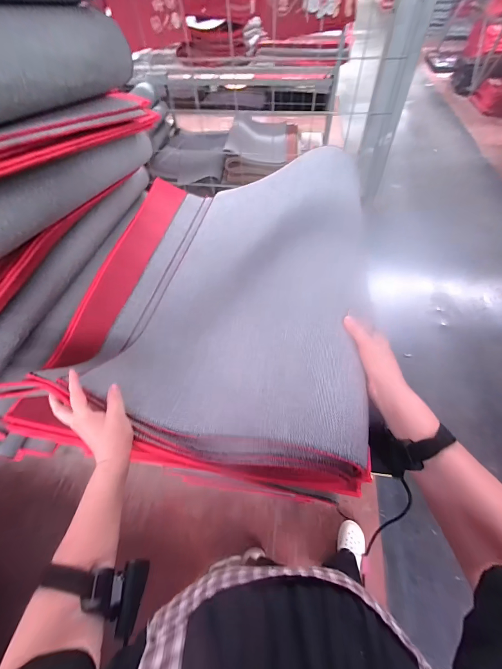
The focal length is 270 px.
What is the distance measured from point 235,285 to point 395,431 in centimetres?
38.7

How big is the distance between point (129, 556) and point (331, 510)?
2.970 ft

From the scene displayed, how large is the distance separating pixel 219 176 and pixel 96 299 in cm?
232.7

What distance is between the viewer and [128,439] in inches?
16.54

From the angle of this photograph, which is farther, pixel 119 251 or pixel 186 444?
pixel 119 251

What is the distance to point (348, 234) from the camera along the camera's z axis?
0.533 meters

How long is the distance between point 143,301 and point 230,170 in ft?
7.689

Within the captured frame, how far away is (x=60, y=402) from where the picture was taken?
0.432m

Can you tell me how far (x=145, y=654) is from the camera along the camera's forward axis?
200 millimetres

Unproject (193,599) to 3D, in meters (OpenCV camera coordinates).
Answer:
(-0.048, 0.221, 0.232)

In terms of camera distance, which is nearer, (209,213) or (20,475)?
(209,213)

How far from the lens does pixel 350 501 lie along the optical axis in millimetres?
1224

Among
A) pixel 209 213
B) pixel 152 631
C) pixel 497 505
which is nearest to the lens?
pixel 152 631

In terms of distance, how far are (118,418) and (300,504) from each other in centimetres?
110.4

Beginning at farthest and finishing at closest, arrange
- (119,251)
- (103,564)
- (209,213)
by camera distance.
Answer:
(209,213)
(119,251)
(103,564)

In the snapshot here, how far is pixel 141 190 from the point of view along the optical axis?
2.877 feet

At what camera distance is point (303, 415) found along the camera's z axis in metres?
0.330

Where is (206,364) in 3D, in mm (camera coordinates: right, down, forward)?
(-80, 53, 495)

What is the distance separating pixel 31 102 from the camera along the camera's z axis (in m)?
0.435

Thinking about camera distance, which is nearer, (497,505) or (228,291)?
(497,505)

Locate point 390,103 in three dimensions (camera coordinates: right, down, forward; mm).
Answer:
(369, -607, 688)

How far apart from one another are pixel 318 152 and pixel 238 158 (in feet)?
7.145

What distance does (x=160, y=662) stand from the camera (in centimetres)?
18.9
